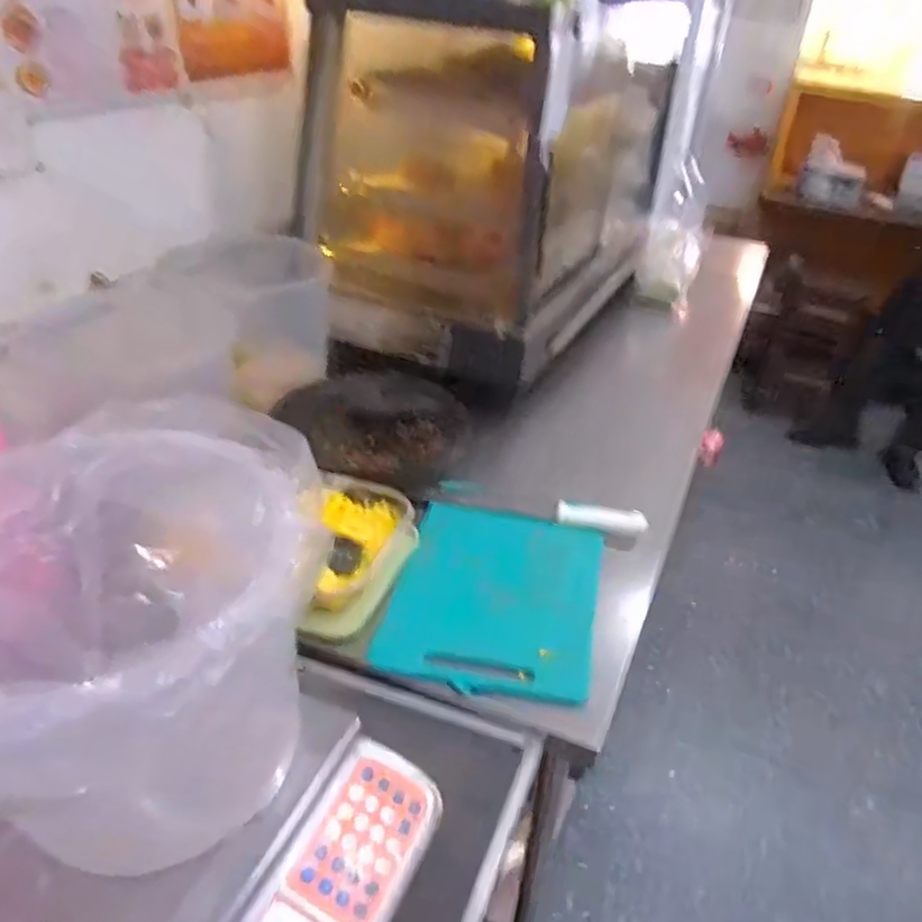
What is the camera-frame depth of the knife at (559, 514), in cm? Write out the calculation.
Opposite edges: (436, 490), (648, 527)
Real size parallel to the image plane ~ 30.9 cm
Size in pixels = sqrt((648 - 436)**2 + (527 - 490)**2) = 215 px
Focal length ~ 690 px
Depth = focal length * real size / size in pixels = 690 * 30.9 / 215 = 99.2 cm
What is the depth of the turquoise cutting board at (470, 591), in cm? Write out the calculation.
Opposite edges: (371, 634), (592, 669)
Real size parallel to the image plane ~ 28.2 cm
Size in pixels = sqrt((592 - 371)**2 + (669 - 634)**2) = 224 px
Depth = focal length * real size / size in pixels = 690 * 28.2 / 224 = 86.9 cm
